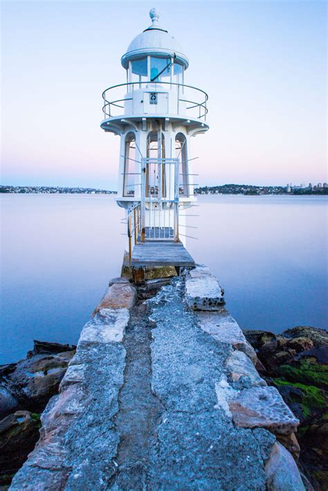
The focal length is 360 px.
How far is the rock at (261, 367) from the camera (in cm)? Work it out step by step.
Edges: (256, 360), (266, 375)
Physical span ~ 30.8 cm
Span in the image = sqrt((266 - 256)**2 + (375 - 360)**2) = 18 px
Distance = focal length * physical span / span in the image = 360 * 30.8 / 18 = 616.0 cm
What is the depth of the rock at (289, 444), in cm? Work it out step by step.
Edges: (276, 434), (299, 457)
Physical span ~ 25.1 cm
Span in the image = sqrt((299 - 276)**2 + (457 - 434)**2) = 33 px
Distance = focal length * physical span / span in the image = 360 * 25.1 / 33 = 273.8 cm
